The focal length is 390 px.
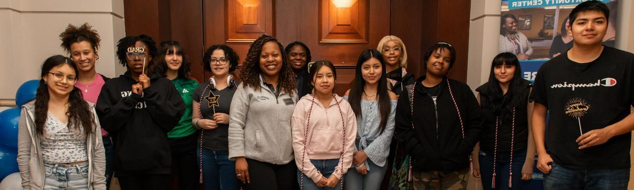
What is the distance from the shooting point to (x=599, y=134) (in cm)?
193

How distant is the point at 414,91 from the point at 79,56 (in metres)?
2.20

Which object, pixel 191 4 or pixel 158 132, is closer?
pixel 158 132

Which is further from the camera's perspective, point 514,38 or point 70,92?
point 514,38

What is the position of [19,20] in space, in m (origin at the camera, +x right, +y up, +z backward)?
(-2.42, 0.61, -3.21)

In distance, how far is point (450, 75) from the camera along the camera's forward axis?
3564 millimetres

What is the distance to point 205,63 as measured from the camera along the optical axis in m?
2.99

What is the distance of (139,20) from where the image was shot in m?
3.49

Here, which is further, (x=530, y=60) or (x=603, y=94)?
(x=530, y=60)

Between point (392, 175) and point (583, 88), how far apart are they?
3.97 feet

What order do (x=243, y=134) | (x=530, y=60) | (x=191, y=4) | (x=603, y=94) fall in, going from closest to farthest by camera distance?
(x=603, y=94)
(x=243, y=134)
(x=530, y=60)
(x=191, y=4)

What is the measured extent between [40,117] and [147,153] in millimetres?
583

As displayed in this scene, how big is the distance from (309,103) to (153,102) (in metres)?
0.95

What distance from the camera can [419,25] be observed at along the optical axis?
3.85 meters

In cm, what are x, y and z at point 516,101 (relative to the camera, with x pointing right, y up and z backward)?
(127, -4, -251)

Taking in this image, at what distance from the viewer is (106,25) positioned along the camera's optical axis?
3254 millimetres

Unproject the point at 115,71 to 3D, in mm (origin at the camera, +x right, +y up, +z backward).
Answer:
(-1678, 200, -3281)

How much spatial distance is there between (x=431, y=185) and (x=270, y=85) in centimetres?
119

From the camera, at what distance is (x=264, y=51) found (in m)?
2.43

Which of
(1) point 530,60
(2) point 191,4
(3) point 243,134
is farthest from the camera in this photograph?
(2) point 191,4

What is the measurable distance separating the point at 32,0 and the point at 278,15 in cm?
204

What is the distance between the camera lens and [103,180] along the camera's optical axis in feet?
7.57

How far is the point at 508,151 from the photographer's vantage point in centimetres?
253
